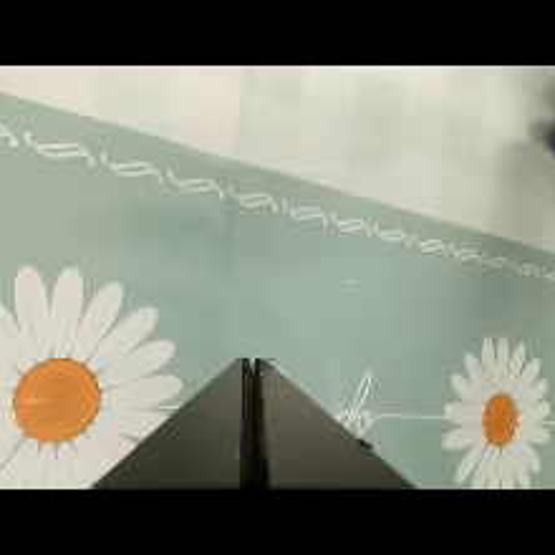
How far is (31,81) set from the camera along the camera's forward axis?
27.2 centimetres

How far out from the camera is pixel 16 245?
26.4cm

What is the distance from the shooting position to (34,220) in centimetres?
26.9

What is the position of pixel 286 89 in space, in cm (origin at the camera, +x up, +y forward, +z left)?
(10.8, 35.1, -0.5)

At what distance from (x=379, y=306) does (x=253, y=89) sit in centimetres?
15.3

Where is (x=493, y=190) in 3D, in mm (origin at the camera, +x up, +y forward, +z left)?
(64, 452, -159)

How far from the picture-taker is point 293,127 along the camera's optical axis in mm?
353

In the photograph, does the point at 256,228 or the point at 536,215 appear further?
the point at 536,215

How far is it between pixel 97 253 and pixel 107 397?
68 mm

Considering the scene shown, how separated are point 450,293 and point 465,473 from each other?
125mm

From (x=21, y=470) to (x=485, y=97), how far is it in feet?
1.289

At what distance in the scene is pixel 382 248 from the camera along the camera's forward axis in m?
0.388

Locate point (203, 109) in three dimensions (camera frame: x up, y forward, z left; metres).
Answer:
(0.089, 0.320, 0.039)

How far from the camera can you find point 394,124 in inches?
15.69

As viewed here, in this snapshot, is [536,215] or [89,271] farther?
[536,215]

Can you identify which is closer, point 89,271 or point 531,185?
point 89,271

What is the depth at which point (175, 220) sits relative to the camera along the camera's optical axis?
30.8 centimetres

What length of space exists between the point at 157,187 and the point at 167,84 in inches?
2.13

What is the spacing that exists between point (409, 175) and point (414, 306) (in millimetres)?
87

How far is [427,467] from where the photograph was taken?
40.2 centimetres

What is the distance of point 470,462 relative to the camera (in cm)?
42.6
